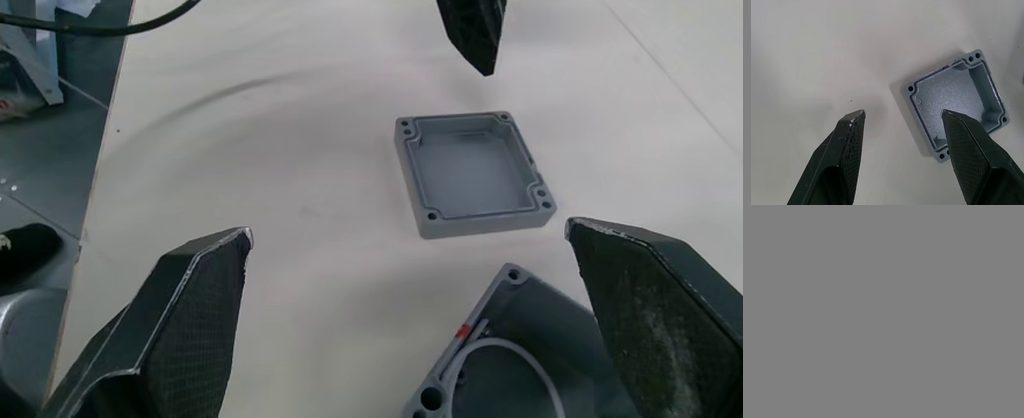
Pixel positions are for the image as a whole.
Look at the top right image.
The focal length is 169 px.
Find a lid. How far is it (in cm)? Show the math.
Pixel: (955, 102)
Edge pixels: (917, 126), (995, 87)
Size in pixels = √((995 - 917)² + (126 - 87)²) = 87 px
Actual size ≈ 7.4 cm
Distance = focal length · actual size / size in pixels = 169 · 7.4 / 87 = 14.4 cm
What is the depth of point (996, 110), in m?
0.145
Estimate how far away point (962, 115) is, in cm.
8.1
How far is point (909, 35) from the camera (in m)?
0.136
